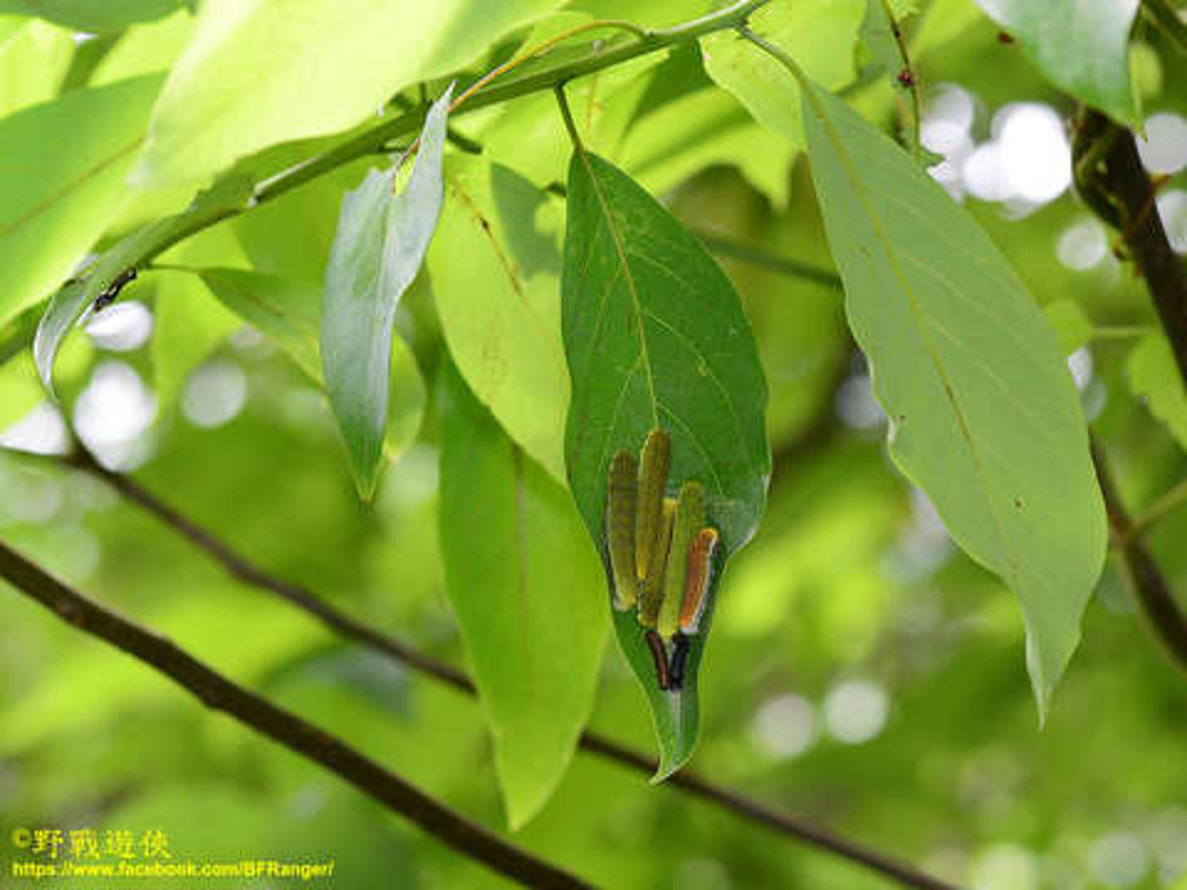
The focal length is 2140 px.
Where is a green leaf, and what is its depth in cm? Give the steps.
Location: (963, 377)
Edges: (814, 85), (1076, 639)
Apparent size = sqrt((1076 - 814)**2 + (639 - 85)**2) = 613 px
Physical size ~ 11.5 cm
Distance from the camera = focal length * physical size / apparent size = 2140 * 11.5 / 613 = 40.1 cm
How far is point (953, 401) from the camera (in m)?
0.400
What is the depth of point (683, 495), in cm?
44.2
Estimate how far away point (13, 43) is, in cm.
49.2
